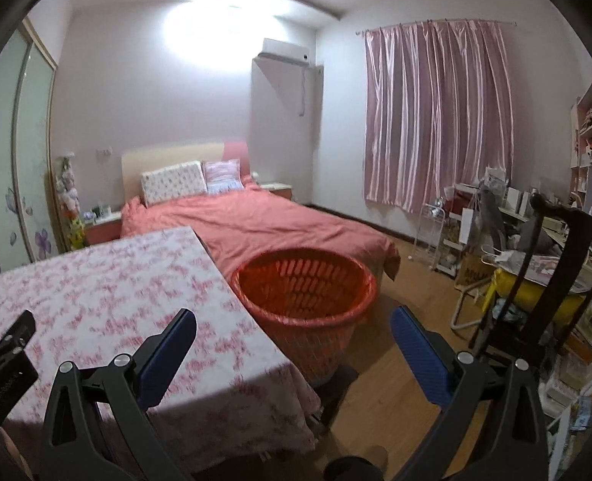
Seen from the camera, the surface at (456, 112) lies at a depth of 163.1 centimetres.
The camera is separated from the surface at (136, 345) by 24.3 centimetres.
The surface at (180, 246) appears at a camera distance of 54.9 centimetres.
